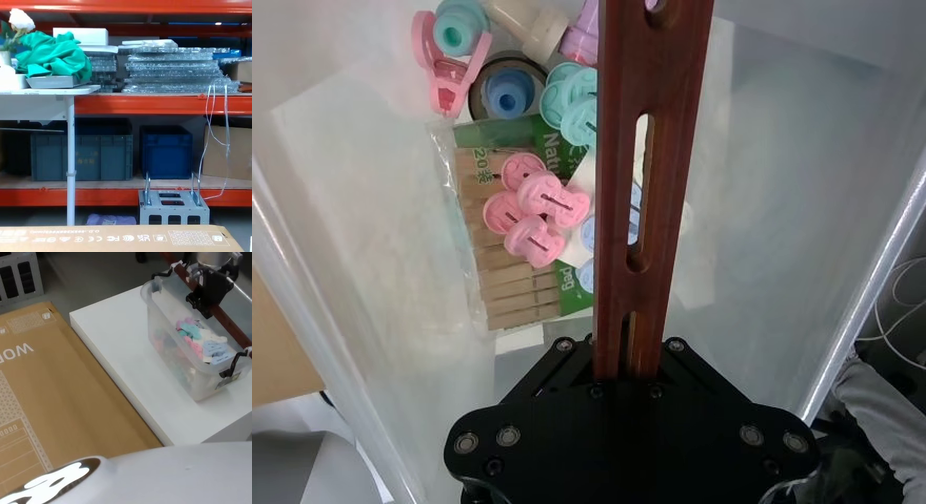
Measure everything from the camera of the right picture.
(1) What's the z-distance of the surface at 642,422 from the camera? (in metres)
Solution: roughly 0.11 m
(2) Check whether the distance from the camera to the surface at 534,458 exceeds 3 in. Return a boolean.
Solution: true
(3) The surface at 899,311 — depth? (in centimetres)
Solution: roughly 132 cm
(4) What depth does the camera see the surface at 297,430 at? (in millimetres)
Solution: roughly 566 mm
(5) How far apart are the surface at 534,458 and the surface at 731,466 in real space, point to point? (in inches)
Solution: roughly 2 in
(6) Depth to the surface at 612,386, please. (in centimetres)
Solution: roughly 12 cm
